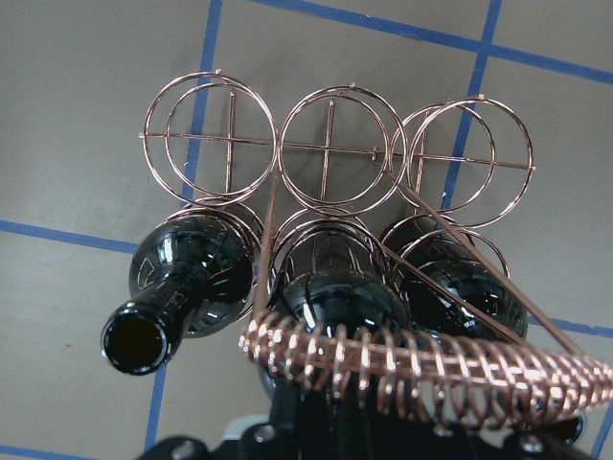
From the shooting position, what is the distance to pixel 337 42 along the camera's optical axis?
0.383 meters

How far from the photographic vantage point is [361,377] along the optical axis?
0.362 feet

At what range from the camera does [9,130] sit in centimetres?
38.6

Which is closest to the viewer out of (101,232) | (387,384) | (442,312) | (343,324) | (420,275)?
(387,384)

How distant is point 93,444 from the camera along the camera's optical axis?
1.493ft

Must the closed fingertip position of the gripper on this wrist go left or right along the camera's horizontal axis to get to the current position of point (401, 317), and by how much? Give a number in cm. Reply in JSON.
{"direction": "right", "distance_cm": 2.7}

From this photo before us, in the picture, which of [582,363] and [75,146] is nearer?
[582,363]

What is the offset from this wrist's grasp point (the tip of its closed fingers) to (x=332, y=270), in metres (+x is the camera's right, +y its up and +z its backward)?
(-0.001, 0.039, -0.051)

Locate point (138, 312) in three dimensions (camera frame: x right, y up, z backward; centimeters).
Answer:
(-6.4, -3.2, -16.4)

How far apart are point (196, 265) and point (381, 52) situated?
25.8 centimetres

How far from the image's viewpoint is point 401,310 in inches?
7.52

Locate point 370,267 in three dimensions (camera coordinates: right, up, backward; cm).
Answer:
(3.0, -2.1, -23.1)

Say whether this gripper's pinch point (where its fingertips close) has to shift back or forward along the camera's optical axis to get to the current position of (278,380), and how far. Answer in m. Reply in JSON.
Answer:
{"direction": "back", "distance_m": 0.030}

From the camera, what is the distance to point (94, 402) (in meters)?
0.445

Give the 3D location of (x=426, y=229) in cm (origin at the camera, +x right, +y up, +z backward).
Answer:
(9.6, -0.2, -36.9)

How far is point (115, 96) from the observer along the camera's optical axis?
38.4 cm

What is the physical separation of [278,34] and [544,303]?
1.185 feet

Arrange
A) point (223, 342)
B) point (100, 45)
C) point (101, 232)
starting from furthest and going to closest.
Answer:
point (223, 342) > point (101, 232) > point (100, 45)

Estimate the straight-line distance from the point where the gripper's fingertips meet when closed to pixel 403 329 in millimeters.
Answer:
41

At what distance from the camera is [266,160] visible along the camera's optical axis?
400mm

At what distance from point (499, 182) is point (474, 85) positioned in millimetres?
92

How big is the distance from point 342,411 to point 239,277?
154 millimetres

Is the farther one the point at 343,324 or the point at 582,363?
the point at 343,324

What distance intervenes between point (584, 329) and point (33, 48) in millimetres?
581

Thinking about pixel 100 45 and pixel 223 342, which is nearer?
pixel 100 45

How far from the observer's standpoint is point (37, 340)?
0.429 m

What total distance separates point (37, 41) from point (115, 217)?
16.0 centimetres
